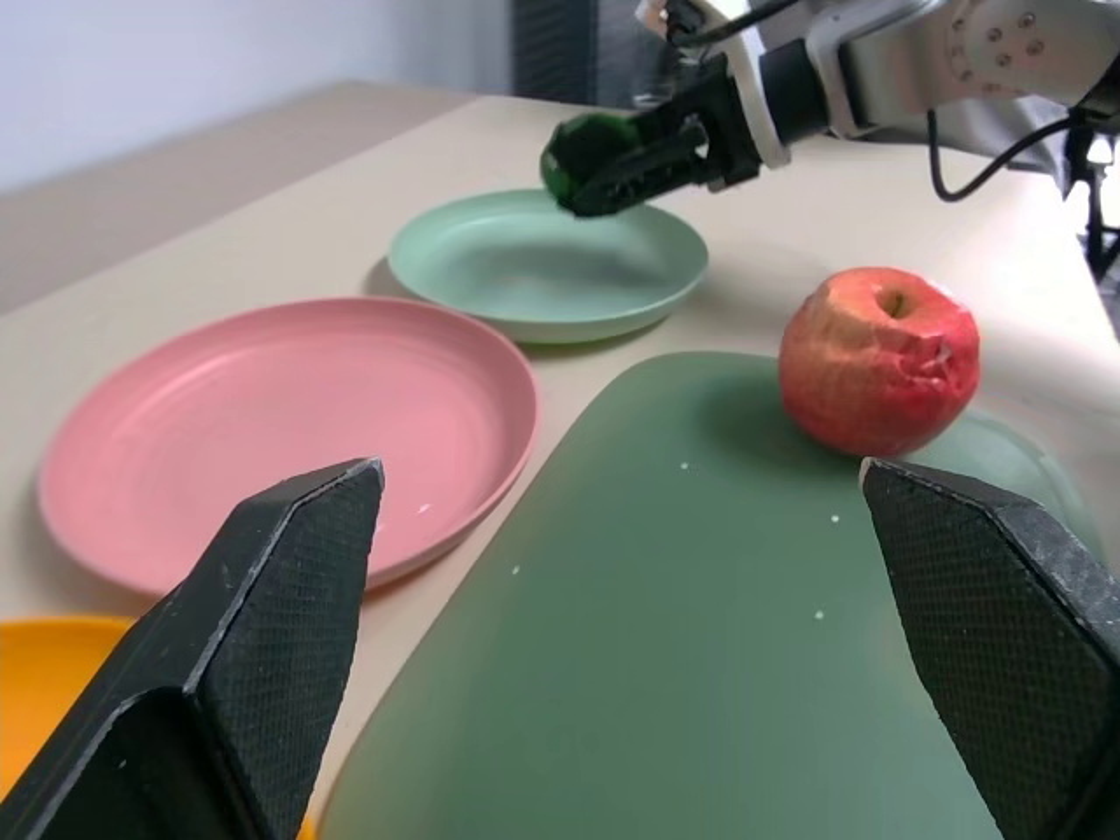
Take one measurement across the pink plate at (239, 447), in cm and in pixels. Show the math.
True size ≈ 18.8 cm
Edge pixels: (48, 455), (532, 435)
Size in pixels = √((532 − 48)² + (455 − 435)²) = 484 px
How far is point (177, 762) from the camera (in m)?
0.057
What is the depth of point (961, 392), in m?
0.259
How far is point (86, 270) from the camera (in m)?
0.443
